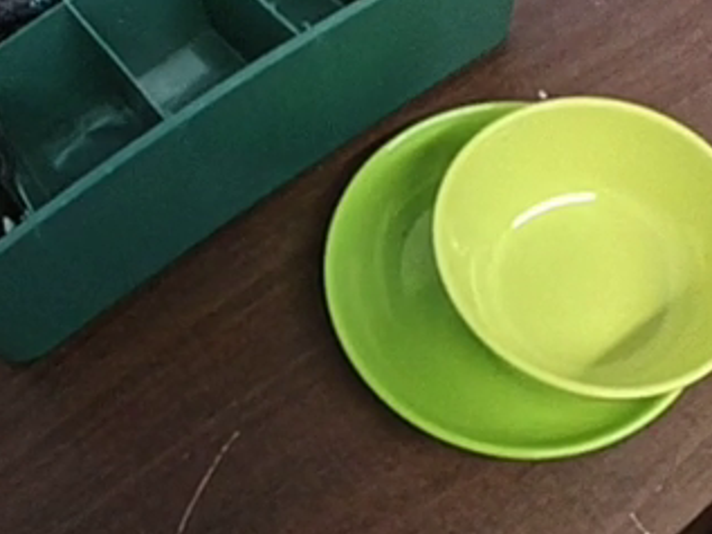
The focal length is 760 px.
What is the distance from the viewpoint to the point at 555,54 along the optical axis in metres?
0.348

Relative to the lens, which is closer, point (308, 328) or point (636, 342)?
point (636, 342)

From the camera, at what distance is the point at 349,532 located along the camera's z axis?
256 millimetres

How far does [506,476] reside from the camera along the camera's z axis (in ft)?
0.854

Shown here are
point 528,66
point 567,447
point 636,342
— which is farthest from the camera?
point 528,66

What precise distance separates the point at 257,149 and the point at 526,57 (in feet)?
0.476

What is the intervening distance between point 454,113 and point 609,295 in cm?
10.0

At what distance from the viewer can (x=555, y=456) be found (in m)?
0.244

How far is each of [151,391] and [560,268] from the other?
16.6cm

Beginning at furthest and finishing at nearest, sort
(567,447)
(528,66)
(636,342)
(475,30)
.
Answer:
1. (528,66)
2. (475,30)
3. (636,342)
4. (567,447)

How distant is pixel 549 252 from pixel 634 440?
0.254 ft

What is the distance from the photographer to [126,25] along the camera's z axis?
0.336 metres

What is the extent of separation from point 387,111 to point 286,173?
0.054 meters

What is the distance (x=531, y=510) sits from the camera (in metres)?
0.253

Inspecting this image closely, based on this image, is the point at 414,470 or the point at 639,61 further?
the point at 639,61

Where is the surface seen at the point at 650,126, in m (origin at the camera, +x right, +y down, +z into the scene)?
(0.108, -0.053, 0.261)

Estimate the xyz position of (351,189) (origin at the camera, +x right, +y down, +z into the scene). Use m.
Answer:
(-0.002, -0.031, 0.301)

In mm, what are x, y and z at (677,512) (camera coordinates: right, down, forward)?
(118, 86, 247)

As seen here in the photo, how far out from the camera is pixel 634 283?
0.273 metres

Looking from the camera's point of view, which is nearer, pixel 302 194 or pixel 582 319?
pixel 582 319

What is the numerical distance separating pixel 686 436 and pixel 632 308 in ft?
0.171

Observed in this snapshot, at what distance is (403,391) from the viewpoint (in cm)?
26.3

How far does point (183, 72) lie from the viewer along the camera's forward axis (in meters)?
0.362
